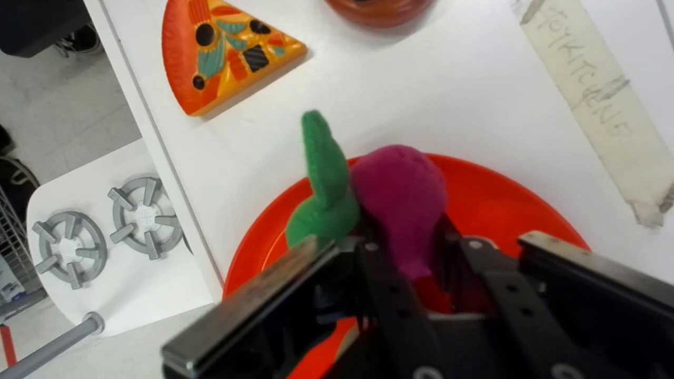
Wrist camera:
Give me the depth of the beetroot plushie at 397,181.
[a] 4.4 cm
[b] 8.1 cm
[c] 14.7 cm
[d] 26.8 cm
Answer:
c
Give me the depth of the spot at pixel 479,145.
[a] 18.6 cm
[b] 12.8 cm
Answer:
a
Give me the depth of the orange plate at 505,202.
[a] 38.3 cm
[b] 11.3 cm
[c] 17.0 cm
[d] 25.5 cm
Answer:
c
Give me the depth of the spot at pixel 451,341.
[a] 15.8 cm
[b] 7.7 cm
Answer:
b
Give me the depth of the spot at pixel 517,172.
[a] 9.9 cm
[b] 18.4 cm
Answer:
b
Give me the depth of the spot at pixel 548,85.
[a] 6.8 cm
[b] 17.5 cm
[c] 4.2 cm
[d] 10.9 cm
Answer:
b
